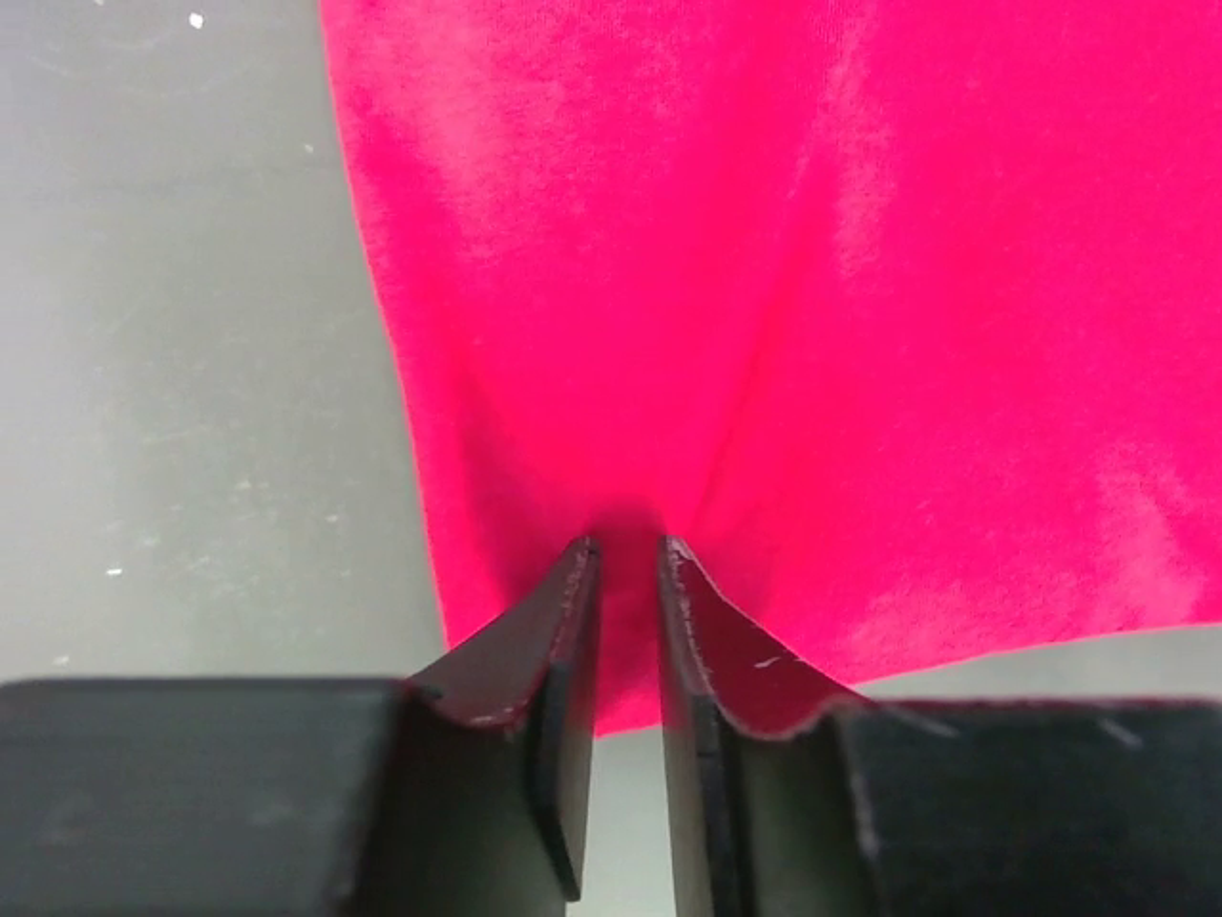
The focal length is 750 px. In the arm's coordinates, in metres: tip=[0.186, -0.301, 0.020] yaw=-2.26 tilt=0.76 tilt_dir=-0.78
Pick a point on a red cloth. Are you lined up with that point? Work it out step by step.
Red cloth: pixel (833, 295)
Where the gripper would land if it went straight down: (624, 552)
Error right in the image ≈ 0.040 m
Error up in the image ≈ 0.050 m
Image right, in the arm's axes = (cos(yaw), sin(yaw)) = (cos(-2.26), sin(-2.26)) = (-0.636, -0.772)
Image up, in the arm's axes = (-sin(yaw), cos(yaw)) = (0.772, -0.636)
Move = error right × image right + error up × image up = 0.040 × (-0.636, -0.772) + 0.050 × (0.772, -0.636) = (0.013, -0.063) m
Goal = tip + move = (0.186, -0.301) + (0.013, -0.063) = (0.199, -0.364) m
Length of the move = √(0.013² + (-0.063)²) = 0.064 m
Lined up (within 0.02 m)? 0.064 ≥ 0.02, so no
